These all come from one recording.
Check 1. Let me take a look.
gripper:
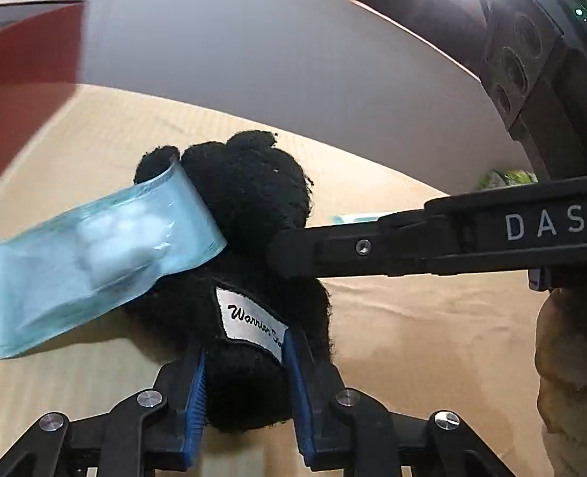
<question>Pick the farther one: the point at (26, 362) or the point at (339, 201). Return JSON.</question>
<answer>{"value": "point at (339, 201)"}</answer>
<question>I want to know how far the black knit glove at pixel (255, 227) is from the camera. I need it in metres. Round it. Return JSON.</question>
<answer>{"value_m": 0.13}</answer>
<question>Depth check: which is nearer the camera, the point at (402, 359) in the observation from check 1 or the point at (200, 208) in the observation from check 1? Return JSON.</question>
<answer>{"value": "point at (200, 208) in the observation from check 1"}</answer>
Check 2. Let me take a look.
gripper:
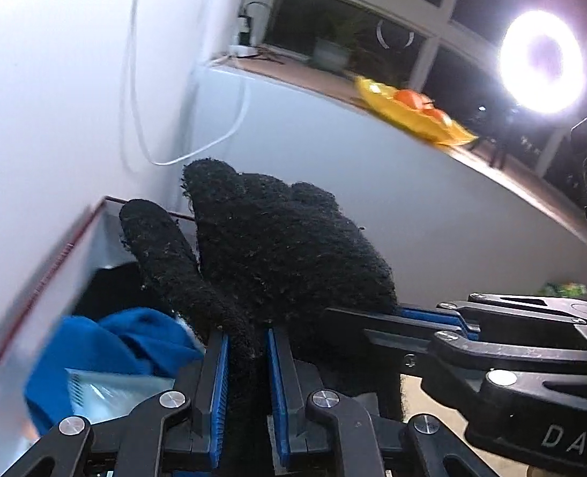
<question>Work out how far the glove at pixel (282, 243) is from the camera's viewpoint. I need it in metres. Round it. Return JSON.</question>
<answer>{"value_m": 0.13}</answer>
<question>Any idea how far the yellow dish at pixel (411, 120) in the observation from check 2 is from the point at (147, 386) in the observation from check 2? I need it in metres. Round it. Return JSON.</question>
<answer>{"value_m": 0.60}</answer>
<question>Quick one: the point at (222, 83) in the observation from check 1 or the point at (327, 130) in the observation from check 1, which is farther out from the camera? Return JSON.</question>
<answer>{"value": "point at (327, 130) in the observation from check 1"}</answer>
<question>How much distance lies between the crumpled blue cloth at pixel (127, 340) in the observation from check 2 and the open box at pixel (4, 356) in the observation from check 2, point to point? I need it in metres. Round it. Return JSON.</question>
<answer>{"value_m": 0.09}</answer>
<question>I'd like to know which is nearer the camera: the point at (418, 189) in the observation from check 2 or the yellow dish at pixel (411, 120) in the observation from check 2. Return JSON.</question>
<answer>{"value": "yellow dish at pixel (411, 120) in the observation from check 2"}</answer>
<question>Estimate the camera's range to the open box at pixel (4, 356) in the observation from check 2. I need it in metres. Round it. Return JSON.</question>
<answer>{"value_m": 0.15}</answer>
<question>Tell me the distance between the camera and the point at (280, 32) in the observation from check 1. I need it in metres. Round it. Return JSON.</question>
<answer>{"value_m": 0.54}</answer>
